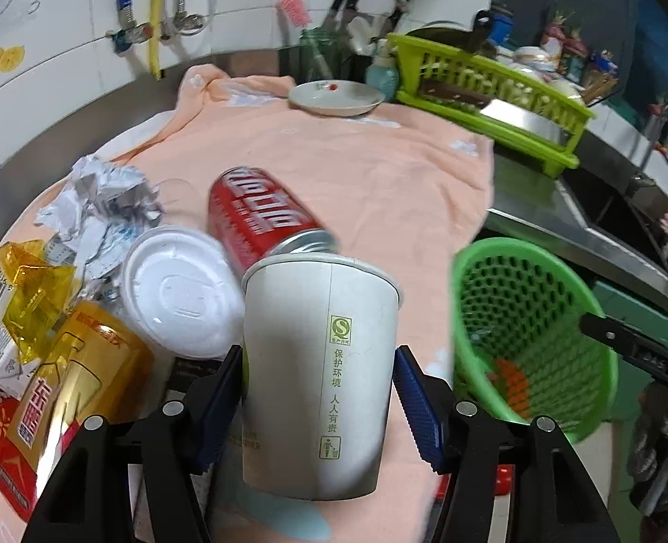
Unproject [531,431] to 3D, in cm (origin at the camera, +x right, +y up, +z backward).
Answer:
(5.8, -4.5, -6.0)

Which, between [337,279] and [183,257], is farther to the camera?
[183,257]

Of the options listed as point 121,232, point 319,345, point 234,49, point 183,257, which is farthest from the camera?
point 234,49

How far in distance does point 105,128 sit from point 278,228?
42.2cm

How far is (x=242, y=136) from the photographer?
38.7 cm

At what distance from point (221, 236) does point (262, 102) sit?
44.1cm

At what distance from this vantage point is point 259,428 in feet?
0.273

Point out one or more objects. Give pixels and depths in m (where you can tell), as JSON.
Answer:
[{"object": "peach towel", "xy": [365, 184], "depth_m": 0.316}, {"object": "red cola can", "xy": [261, 217], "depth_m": 0.172}, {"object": "plate", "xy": [336, 97], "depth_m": 0.518}, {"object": "white paper cup", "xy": [317, 376], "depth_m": 0.086}, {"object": "yellow can", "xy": [73, 373]}, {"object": "white lid", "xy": [181, 293], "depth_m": 0.169}]

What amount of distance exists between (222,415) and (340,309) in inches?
2.05

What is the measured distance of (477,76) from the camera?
14.66 inches

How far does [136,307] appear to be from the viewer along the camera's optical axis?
0.135 meters

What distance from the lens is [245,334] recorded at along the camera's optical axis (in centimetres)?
10.2

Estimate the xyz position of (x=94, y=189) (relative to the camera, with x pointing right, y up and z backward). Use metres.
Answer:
(-0.150, 0.054, -0.132)

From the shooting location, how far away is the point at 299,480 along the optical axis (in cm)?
7.3

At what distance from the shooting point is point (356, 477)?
0.256 feet

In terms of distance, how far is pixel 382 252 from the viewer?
0.247 metres

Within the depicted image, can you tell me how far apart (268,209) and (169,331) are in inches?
3.78

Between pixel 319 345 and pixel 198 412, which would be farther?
pixel 319 345
